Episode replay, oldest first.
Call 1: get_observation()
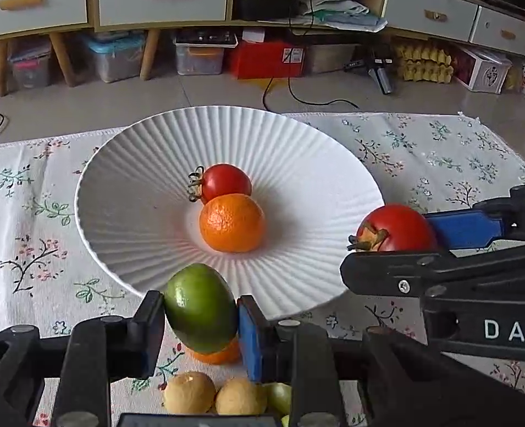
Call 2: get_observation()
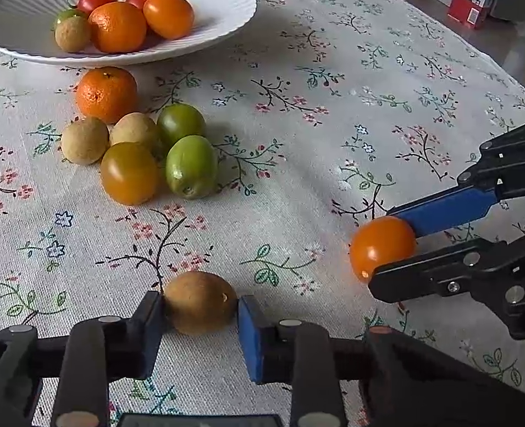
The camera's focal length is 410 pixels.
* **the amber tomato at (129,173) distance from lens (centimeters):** 18.4
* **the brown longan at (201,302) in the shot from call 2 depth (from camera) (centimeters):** 14.7
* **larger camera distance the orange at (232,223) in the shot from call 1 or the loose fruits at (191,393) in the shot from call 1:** orange
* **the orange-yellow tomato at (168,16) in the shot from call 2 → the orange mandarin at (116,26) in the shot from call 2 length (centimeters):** 3.7
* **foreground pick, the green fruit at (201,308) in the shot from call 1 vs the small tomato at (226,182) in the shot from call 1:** green fruit
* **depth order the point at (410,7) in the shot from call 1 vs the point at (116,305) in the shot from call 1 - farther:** point at (410,7) in the shot from call 1
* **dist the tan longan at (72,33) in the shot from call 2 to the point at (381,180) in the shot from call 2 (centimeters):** 22.0
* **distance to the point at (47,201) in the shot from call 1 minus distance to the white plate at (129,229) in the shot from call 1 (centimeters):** 4.1
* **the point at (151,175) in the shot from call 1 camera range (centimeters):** 30.0
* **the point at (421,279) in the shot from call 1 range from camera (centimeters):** 13.4
